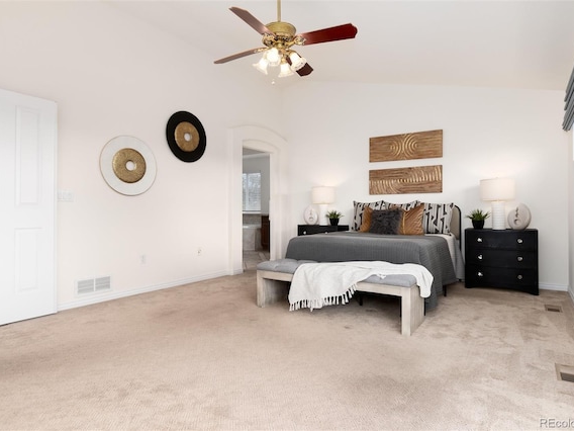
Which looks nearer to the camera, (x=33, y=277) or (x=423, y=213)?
(x=33, y=277)

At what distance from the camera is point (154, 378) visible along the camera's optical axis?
2.08m

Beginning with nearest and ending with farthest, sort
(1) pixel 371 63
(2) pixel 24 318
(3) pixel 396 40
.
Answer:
(2) pixel 24 318, (3) pixel 396 40, (1) pixel 371 63

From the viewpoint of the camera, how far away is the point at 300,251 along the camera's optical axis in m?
4.03

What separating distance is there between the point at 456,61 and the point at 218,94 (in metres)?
3.14

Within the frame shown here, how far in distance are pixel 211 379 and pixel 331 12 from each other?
3.31m

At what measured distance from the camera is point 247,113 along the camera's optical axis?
5873 millimetres

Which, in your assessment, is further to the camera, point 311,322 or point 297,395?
point 311,322

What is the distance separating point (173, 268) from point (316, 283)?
228 cm

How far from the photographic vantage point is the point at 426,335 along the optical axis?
2.81 m

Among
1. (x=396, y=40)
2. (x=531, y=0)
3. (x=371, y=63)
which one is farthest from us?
(x=371, y=63)

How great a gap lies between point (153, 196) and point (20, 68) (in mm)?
1794

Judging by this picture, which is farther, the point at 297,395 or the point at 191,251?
the point at 191,251

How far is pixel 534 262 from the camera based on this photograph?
163 inches

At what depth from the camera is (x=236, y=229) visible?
554 centimetres

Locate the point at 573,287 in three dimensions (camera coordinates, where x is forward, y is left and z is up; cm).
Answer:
(391, -301, -76)

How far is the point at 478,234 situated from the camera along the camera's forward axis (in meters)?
4.39

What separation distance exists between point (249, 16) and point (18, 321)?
10.4 ft

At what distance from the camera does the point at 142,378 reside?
2076 mm

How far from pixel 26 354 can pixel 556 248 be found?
5.44 meters

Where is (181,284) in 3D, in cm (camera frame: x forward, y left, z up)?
(478, 138, -91)

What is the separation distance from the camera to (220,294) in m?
4.18

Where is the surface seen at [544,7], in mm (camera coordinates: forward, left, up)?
(2611, -1806, 1460)
